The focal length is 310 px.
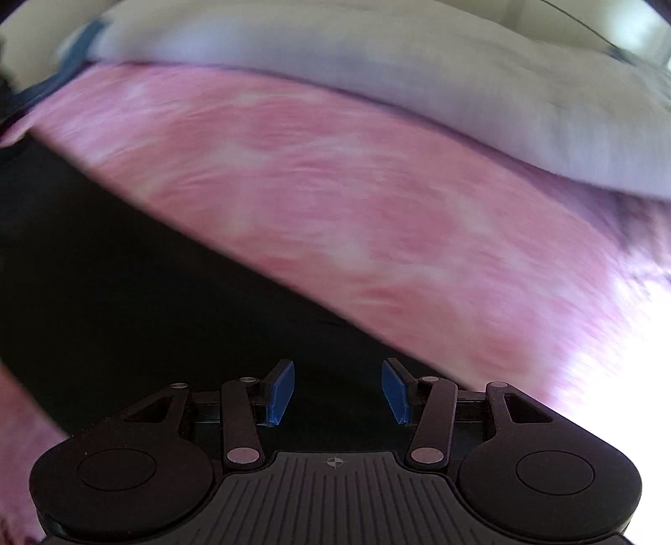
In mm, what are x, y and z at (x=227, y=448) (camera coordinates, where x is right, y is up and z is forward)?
(-22, -33, 59)

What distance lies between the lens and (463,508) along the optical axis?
0.133ft

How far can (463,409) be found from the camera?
0.282ft

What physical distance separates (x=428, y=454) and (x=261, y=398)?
0.059m

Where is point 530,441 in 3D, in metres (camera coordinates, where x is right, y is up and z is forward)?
(0.044, -0.033, 0.054)

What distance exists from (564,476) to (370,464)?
4.1 cm

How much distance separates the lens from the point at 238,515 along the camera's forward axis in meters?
0.039

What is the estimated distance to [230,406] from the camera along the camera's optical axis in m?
0.080

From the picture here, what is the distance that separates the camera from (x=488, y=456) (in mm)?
53

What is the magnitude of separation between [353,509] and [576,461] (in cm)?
4.8

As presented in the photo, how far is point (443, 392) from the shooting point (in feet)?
0.293

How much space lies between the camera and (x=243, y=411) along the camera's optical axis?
7.8cm

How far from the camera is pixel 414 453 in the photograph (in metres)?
0.058

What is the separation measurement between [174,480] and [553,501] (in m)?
0.069

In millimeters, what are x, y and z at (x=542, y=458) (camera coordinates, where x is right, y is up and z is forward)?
(44, -35, 48)

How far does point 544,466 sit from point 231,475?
0.061 meters

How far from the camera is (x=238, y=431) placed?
67 millimetres
